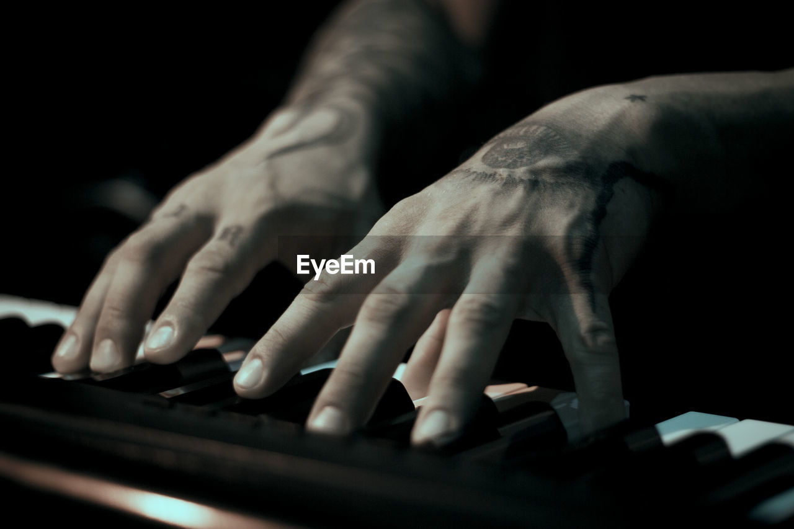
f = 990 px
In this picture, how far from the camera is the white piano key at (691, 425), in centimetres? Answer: About 38.5 centimetres
